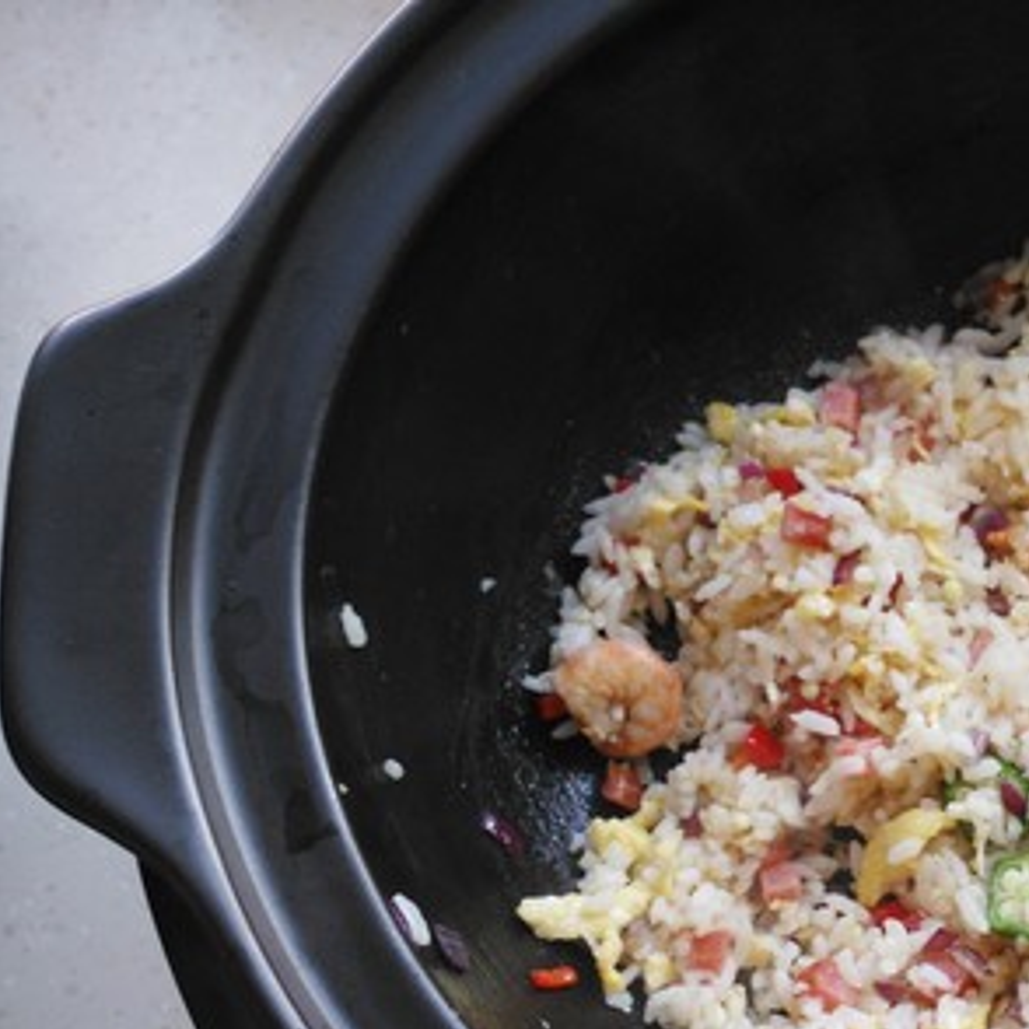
Find the depth of the pot handle located at (103,565).
a) 155 millimetres b) 277 millimetres c) 495 millimetres
c
